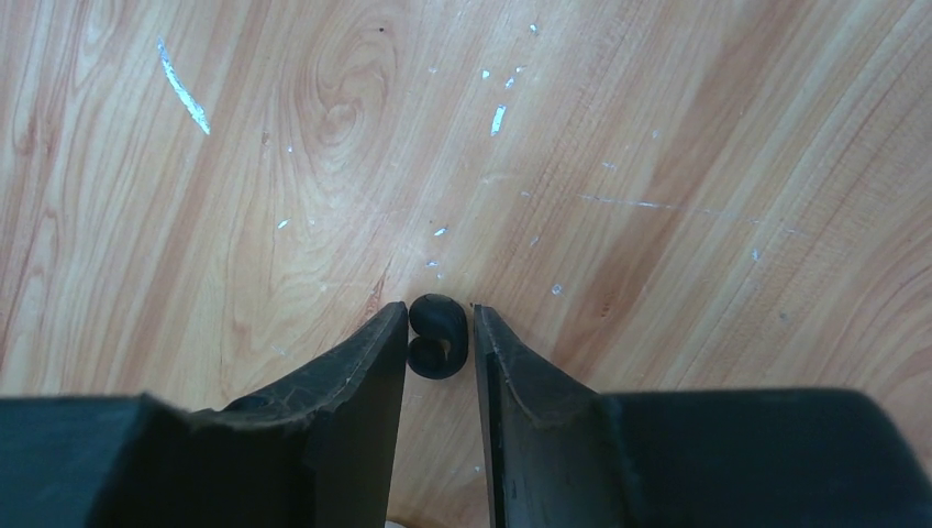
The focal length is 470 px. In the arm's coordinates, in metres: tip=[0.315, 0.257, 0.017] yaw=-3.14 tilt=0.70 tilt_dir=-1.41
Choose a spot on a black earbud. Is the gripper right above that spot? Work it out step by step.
Black earbud: at (437, 349)
Spot straight below the gripper: (442, 318)
Gap right in the picture ≈ -0.002 m
Gap up in the picture ≈ -0.011 m
Picture right, in the arm's axes = (cos(yaw), sin(yaw)) = (cos(-3.14), sin(-3.14)) = (-1.000, -0.002)
Picture up, in the arm's axes = (-sin(yaw), cos(yaw)) = (0.002, -1.000)
Move = gap right · picture right + gap up · picture up = -0.002 · (-1.000, -0.002) + (-0.011) · (0.002, -1.000) = (0.002, 0.011) m
Target = tip + move = (0.315, 0.257) + (0.002, 0.011) = (0.317, 0.268) m
Distance to move = √(0.002² + 0.011²) = 0.011 m
Lined up (within 0.02 m)? 0.011 < 0.02, so yes
